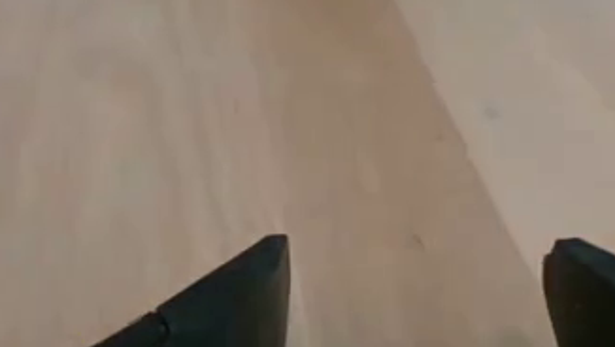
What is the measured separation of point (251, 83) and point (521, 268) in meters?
0.085

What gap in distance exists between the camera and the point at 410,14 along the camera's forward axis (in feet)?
0.640

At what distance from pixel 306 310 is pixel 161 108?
70mm

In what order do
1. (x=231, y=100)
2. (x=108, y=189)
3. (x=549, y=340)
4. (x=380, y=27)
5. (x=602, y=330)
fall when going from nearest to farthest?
(x=602, y=330)
(x=549, y=340)
(x=108, y=189)
(x=231, y=100)
(x=380, y=27)

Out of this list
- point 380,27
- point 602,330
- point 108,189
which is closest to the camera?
point 602,330

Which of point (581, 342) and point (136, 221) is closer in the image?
point (581, 342)

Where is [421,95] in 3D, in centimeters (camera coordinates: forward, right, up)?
(16.6, 3.1, 2.1)

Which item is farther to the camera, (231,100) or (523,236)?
(231,100)

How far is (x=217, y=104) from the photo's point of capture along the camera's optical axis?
16.0 cm

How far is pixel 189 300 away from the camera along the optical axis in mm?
81

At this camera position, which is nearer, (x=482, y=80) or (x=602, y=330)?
(x=602, y=330)

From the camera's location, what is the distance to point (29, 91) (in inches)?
6.43

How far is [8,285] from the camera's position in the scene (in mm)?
120

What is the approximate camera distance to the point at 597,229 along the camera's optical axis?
0.134 meters

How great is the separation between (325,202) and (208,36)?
0.240 feet

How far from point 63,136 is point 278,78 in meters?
0.056

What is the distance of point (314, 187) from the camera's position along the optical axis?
13.9cm

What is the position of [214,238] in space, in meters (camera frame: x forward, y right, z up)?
(0.128, -0.019, -0.013)

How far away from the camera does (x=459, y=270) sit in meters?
0.124

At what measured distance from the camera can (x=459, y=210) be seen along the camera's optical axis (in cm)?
13.5

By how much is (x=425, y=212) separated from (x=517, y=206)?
22mm

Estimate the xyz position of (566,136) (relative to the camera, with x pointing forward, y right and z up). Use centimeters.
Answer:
(15.5, 6.7, 1.0)

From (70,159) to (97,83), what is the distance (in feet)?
0.097
